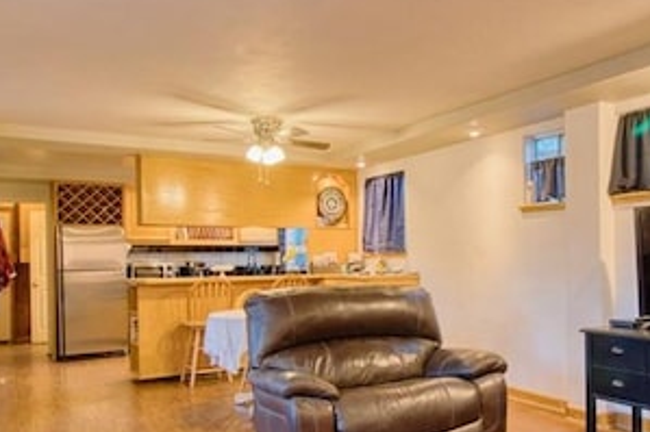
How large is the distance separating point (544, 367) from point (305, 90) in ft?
9.50

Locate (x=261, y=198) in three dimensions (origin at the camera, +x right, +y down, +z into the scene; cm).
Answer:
(-66, -17, 764)

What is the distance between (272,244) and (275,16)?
5005mm

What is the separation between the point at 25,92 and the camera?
5.14 metres

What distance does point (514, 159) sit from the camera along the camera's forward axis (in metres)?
5.48

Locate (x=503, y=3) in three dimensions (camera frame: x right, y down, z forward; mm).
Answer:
(888, -1038, 3165)

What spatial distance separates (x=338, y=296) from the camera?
4.19 m

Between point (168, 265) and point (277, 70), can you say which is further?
point (168, 265)

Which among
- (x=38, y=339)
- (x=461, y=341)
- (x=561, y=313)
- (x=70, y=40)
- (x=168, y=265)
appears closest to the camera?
(x=70, y=40)

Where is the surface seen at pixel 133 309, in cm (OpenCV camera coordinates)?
(-185, 96, 683)

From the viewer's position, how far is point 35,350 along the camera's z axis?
9894 millimetres

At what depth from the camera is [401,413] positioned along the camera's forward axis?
133 inches

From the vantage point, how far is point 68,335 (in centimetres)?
894

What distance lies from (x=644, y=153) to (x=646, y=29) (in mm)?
1016

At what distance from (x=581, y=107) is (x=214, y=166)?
13.6 ft

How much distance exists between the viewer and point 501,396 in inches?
144

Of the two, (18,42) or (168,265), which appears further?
(168,265)

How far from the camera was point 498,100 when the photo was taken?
195 inches

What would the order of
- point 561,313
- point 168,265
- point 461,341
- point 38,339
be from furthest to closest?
point 38,339, point 168,265, point 461,341, point 561,313

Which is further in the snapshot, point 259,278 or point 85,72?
point 259,278

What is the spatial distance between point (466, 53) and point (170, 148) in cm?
380

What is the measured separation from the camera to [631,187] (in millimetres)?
4190

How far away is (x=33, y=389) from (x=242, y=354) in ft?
8.14
